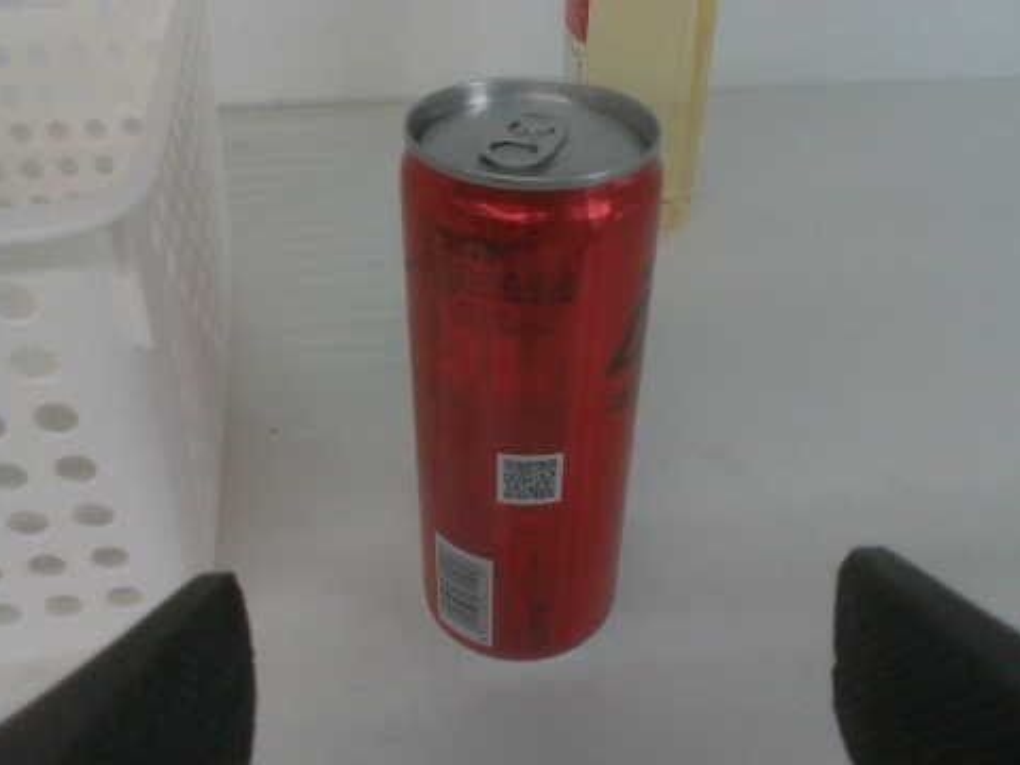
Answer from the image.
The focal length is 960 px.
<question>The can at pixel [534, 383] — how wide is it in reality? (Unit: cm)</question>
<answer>Around 5.1 cm across.</answer>
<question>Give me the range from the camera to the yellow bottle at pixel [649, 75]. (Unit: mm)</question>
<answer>About 421 mm.</answer>
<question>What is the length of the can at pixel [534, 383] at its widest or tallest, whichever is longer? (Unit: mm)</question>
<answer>Estimated 149 mm.</answer>
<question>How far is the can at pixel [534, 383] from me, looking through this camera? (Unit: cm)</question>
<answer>Somewhere near 20.1 cm.</answer>
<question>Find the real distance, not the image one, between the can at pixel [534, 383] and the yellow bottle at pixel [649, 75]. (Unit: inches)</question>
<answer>I get 10.4 in.</answer>
